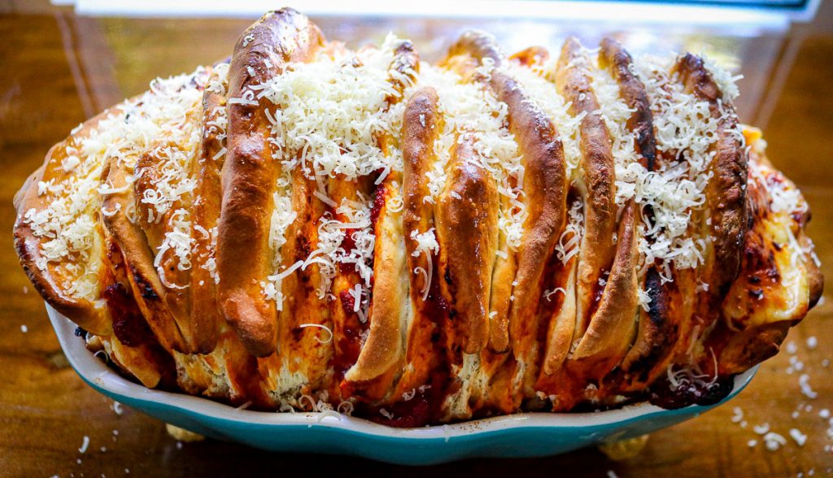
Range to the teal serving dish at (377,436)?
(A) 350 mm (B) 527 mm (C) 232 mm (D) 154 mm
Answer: A
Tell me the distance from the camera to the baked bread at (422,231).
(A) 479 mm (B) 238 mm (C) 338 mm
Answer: C
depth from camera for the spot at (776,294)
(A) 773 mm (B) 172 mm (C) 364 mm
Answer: C
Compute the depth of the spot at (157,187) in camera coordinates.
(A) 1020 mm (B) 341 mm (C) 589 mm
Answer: B
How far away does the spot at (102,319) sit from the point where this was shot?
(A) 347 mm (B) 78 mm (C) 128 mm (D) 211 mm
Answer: A
